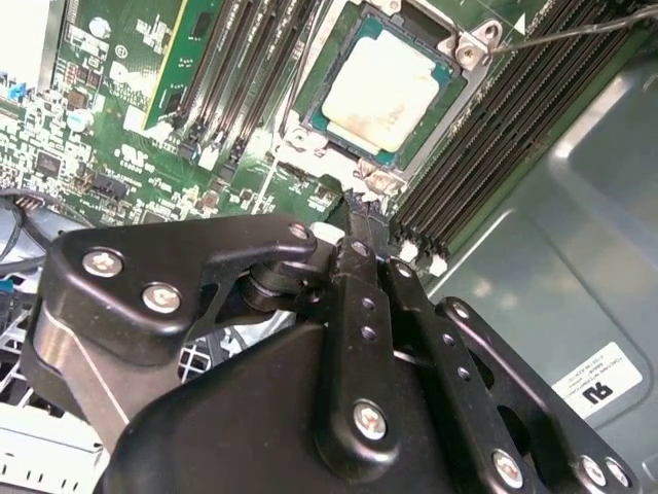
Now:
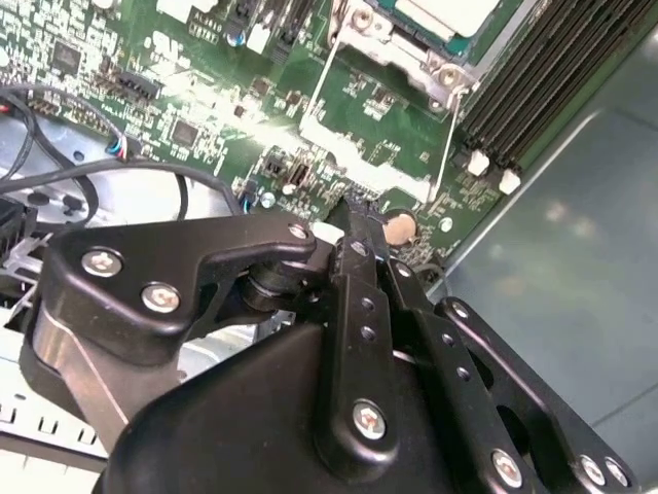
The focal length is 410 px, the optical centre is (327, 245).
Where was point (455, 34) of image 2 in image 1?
[381, 149]
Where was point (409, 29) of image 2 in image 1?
[342, 144]
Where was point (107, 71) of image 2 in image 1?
[83, 174]
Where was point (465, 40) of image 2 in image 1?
[390, 154]
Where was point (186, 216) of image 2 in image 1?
hidden
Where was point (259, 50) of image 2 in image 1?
[209, 168]
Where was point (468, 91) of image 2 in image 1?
[397, 191]
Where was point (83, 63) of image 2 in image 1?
[63, 168]
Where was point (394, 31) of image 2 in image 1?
[328, 146]
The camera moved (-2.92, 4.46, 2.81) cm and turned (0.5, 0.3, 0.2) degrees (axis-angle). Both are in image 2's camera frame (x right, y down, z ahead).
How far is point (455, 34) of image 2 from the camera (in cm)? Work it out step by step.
Match in image 1: (381, 149)
Lens distortion: small
Corrected for the turn = (381, 149) rotated by (-0.5, -0.3, -0.2) degrees = (378, 153)
Disparity in y = 153 − 34 = 119 px
Pixels from centre = 153 − 245 = -92 px
Depth = (focal length × move down − pixels from centre × move ahead) / disparity = (410 × 4.46 − (-92) × 2.81) / 119 = (1828.6 − (-258.52)) / 119 = 2087.12 / 119 = 17.5 cm
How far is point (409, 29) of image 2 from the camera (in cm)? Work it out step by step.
Match in image 1: (342, 144)
Lens distortion: small
Corrected for the turn = (342, 144) rotated by (-0.5, -0.3, -0.2) degrees = (339, 148)
Disparity in y = 148 − 29 = 119 px
Pixels from centre = 148 − 245 = -97 px
Depth = (focal length × move down − pixels from centre × move ahead) / disparity = (410 × 4.46 − (-97) × 2.81) / 119 = (1828.6 − (-272.57)) / 119 = 2101.17 / 119 = 17.7 cm
